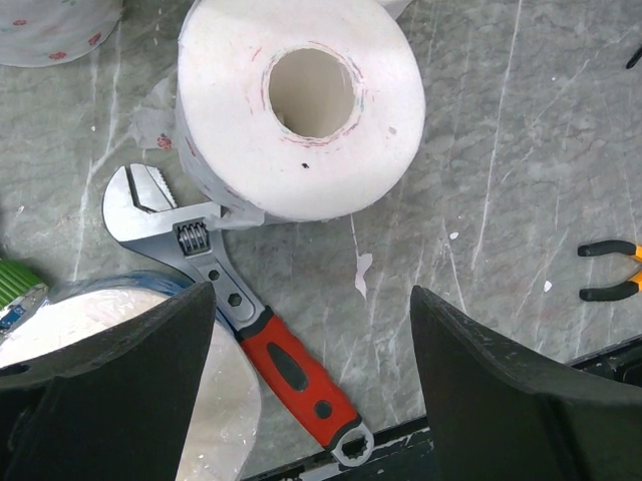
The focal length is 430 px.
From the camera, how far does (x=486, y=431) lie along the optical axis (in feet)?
0.27

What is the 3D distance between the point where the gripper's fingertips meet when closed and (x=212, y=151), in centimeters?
7.2

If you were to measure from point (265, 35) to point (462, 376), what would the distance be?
6.03 inches

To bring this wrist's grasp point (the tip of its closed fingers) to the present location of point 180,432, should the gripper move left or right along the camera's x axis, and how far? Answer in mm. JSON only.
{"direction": "left", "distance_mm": 34}

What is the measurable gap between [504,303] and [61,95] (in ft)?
1.16

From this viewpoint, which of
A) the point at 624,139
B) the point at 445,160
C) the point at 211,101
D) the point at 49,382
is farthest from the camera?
the point at 624,139

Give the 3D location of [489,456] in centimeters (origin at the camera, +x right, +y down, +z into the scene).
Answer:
(3.1, 4.0, 7.9)

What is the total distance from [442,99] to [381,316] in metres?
0.18

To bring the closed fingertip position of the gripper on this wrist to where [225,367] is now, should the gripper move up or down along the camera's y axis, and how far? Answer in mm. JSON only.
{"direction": "down", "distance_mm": 37}

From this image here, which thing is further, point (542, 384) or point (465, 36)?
point (465, 36)

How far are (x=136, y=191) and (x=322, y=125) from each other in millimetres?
130

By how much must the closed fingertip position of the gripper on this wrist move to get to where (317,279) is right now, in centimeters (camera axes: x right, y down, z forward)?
(0.1, 0.9, 16.0)

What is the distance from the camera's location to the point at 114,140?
26.8 cm

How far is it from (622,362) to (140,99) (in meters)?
0.47

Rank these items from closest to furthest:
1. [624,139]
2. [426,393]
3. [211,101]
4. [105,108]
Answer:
1. [426,393]
2. [211,101]
3. [105,108]
4. [624,139]

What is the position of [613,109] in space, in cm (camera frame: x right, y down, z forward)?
(27.4, -12.3, 39.7)

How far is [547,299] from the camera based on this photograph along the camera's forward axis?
1.228 feet

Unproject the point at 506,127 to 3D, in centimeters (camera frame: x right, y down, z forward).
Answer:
(15.5, -9.5, 35.9)

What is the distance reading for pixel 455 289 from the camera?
0.34m

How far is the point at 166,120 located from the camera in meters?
0.27

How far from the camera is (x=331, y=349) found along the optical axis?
31.3 cm

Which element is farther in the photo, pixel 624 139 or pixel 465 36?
pixel 624 139

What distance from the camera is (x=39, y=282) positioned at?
23.9 centimetres

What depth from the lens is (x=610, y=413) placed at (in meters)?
0.05

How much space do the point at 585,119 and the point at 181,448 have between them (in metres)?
0.42

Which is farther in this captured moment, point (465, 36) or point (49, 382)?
point (465, 36)

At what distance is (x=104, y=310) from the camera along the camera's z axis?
17.3 cm
